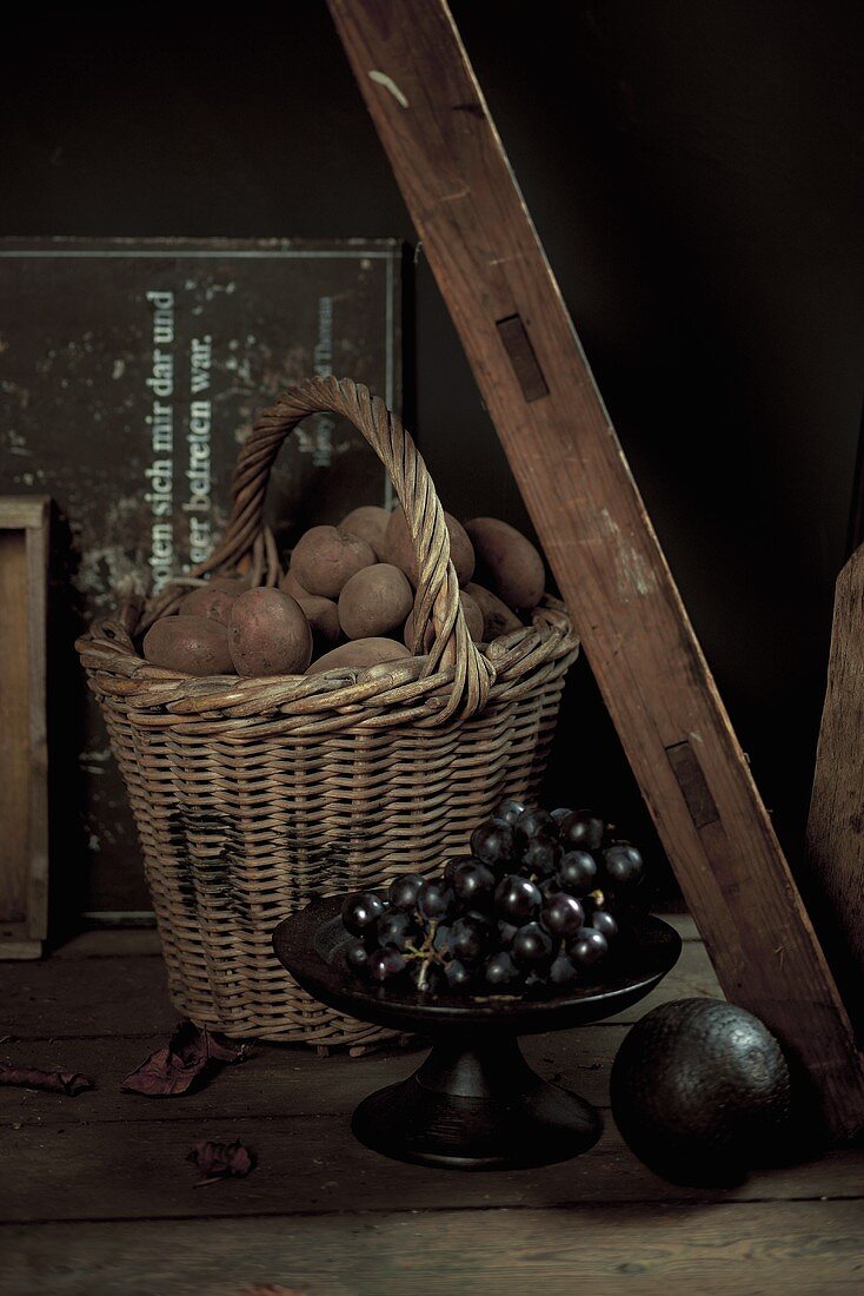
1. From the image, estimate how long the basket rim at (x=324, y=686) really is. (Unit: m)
0.31 m
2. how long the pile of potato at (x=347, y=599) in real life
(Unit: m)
0.29 m
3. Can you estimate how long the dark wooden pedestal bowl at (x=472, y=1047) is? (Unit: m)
0.22 m
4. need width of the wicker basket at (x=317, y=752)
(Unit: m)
0.29 m
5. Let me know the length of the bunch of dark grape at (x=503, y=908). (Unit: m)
0.18 m
